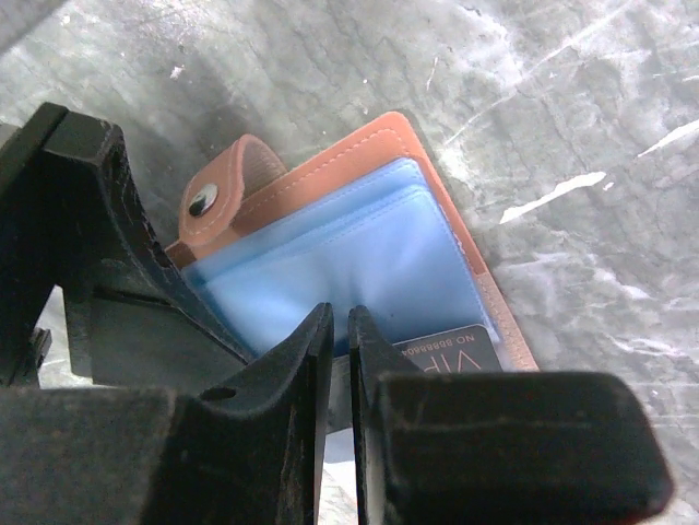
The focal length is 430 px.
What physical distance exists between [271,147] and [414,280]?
6.3cm

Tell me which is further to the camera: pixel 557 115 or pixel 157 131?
pixel 157 131

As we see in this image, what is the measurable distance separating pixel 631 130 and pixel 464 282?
0.062 m

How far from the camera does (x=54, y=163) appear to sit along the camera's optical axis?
0.320ft

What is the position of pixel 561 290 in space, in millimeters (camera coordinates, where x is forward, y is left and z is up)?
(139, -66, -10)

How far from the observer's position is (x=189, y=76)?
0.133m

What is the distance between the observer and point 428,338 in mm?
146

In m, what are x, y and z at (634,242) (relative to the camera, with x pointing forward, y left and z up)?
(0.127, -0.083, 0.005)

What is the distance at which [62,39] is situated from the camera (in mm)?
136

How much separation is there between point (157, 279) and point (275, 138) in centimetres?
5.6

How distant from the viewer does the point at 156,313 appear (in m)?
0.132

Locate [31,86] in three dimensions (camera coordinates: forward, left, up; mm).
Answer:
(146, 112, 59)

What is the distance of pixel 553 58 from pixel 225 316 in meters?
0.136

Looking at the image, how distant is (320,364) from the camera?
10.9cm

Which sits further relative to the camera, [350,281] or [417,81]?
[350,281]

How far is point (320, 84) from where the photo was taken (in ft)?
0.414

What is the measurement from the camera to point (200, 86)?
134 millimetres

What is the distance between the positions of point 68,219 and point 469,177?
0.360ft

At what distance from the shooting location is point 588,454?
0.033 meters

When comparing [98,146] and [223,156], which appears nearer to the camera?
[98,146]

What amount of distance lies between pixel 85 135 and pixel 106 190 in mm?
14
